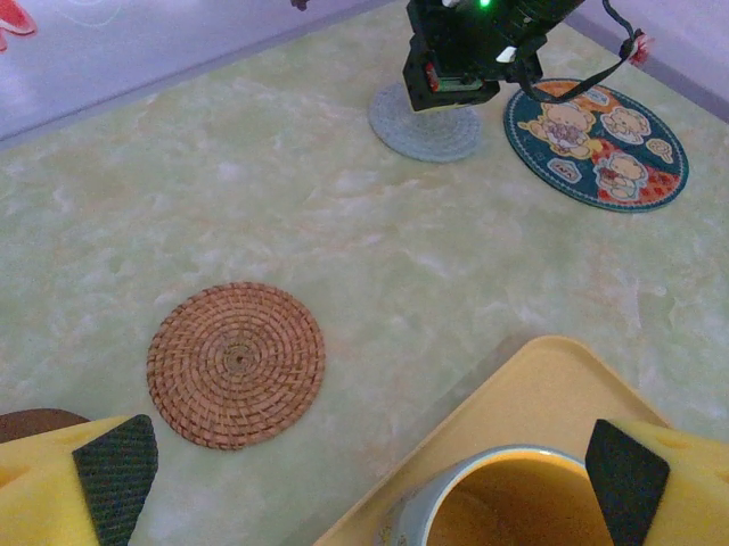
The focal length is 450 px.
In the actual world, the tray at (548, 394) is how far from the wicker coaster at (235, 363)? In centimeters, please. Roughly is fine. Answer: That's roughly 20cm.
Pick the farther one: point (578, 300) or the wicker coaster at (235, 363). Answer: Point (578, 300) is further.
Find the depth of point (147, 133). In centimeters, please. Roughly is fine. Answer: 37cm.
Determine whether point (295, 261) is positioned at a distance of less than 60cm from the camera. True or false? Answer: true
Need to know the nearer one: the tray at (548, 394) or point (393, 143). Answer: The tray at (548, 394) is nearer the lens.
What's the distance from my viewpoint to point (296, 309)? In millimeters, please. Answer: The camera is 301mm from point (296, 309).
